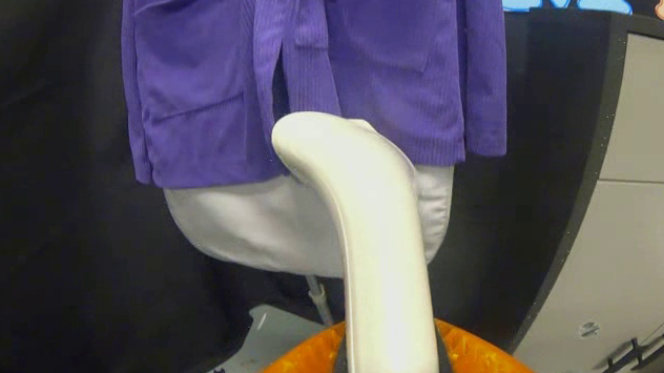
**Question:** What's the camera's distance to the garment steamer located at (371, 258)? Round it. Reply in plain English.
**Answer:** Close to 0.12 meters.

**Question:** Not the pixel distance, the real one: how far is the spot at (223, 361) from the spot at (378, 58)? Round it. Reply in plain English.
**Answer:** 1.35 meters or so.

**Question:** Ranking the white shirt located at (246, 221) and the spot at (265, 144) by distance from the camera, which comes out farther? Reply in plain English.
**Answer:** The white shirt located at (246, 221), it's more distant.

